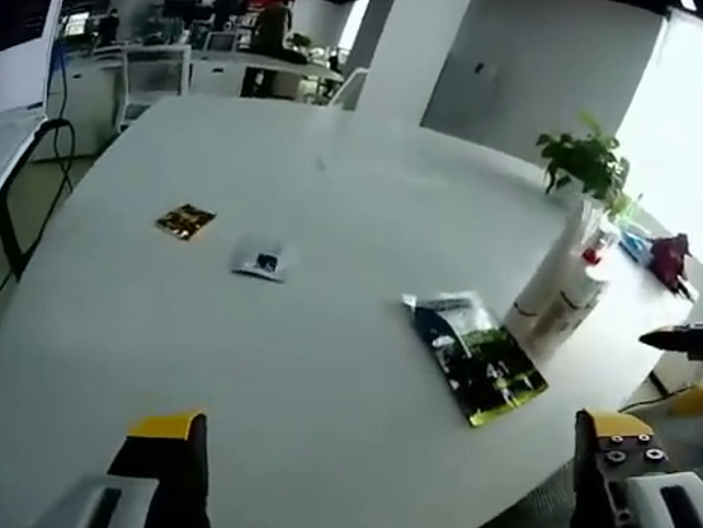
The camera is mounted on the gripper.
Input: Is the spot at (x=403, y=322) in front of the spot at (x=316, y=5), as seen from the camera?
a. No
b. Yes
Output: b
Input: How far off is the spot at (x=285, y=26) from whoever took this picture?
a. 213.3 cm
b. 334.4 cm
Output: b
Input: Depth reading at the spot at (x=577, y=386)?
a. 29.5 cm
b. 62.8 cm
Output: a
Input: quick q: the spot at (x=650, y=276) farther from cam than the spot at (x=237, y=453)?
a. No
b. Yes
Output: b
